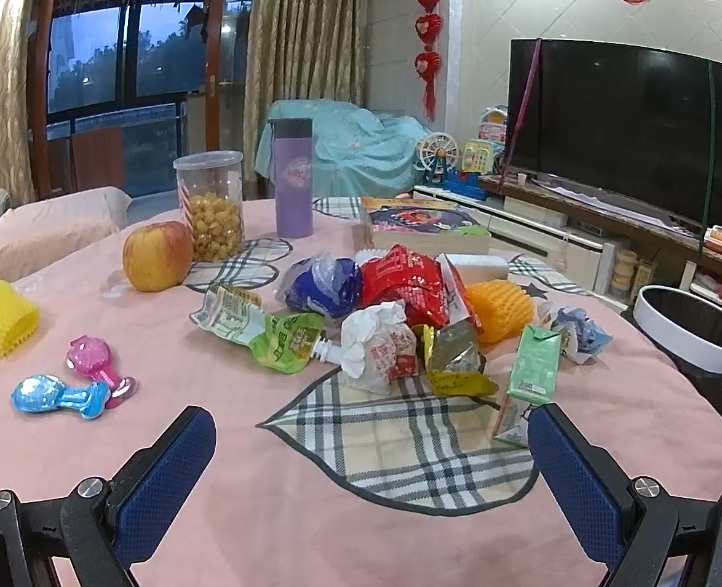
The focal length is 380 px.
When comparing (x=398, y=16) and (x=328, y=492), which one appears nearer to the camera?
(x=328, y=492)

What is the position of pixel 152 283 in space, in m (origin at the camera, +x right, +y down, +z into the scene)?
(-0.247, -0.013, 0.402)

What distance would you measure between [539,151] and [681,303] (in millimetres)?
1437

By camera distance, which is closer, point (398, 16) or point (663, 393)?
point (663, 393)

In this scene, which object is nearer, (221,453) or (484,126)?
(221,453)

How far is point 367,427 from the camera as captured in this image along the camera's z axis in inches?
9.77

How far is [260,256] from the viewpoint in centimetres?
52.6

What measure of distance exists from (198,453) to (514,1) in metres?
2.458

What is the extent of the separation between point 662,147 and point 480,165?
100.1 centimetres

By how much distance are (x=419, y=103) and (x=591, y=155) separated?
1326 millimetres

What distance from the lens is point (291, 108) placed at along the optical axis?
2.359 metres

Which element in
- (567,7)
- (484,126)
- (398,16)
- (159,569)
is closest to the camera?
(159,569)

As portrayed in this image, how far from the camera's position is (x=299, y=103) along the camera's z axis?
7.965 ft

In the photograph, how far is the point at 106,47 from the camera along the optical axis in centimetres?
255.6

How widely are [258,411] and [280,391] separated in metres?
0.028

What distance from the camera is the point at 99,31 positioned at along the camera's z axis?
241.0 cm

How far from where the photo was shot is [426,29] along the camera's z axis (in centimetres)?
197.3

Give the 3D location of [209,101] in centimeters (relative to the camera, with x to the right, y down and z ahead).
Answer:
(-111.3, -140.6, 236.8)

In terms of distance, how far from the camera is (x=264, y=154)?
2.416m

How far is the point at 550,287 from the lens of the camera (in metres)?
0.477

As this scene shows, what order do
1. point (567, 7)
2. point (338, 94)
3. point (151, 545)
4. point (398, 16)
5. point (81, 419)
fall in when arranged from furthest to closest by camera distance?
point (338, 94) → point (398, 16) → point (567, 7) → point (81, 419) → point (151, 545)

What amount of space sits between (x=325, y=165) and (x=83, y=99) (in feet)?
9.588

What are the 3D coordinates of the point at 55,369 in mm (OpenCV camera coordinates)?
(-284, 69, 262)
